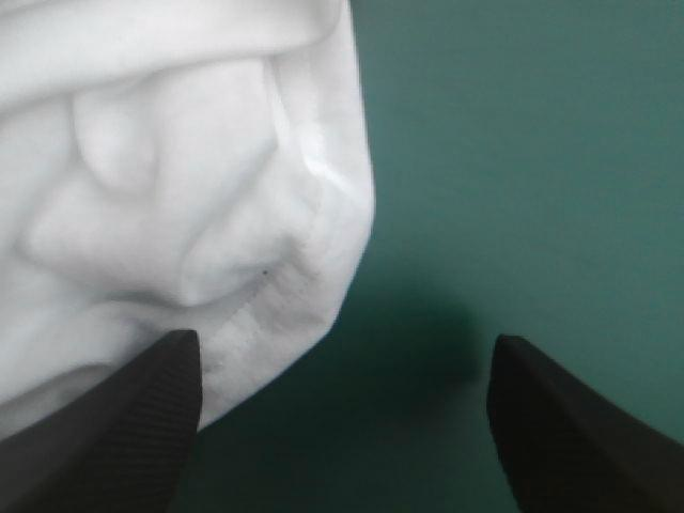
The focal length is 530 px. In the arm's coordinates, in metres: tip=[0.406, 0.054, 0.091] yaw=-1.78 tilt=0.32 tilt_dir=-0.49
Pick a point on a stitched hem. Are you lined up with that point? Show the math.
Stitched hem: at (288, 278)
Where the gripper would land: (342, 358)
Offset right in the image ≈ -0.014 m
Offset up in the image ≈ 0.022 m
Image right, in the arm's axes = (cos(yaw), sin(yaw)) = (cos(-1.78), sin(-1.78)) = (-0.208, -0.978)
Image up, in the arm's axes = (-sin(yaw), cos(yaw)) = (0.978, -0.208)
Move = offset right · image right + offset up · image up = -0.014 · (-0.208, -0.978) + 0.022 · (0.978, -0.208) = (0.024, 0.009) m
Target = tip + move = (0.406, 0.054) + (0.024, 0.009) = (0.430, 0.063) m
Distance to move = √(0.024² + 0.009²) = 0.026 m
Lined up (within 0.02 m)? 0.026 ≥ 0.02, so no
